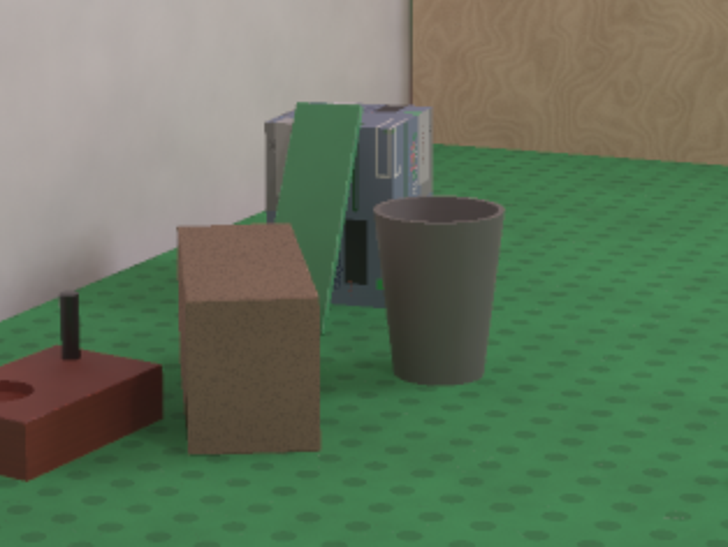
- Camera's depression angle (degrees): 14
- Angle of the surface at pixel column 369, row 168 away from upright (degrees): 0
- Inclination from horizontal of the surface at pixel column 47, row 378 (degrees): 0
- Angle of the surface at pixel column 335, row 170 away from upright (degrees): 31
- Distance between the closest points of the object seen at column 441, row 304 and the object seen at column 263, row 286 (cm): 4.2
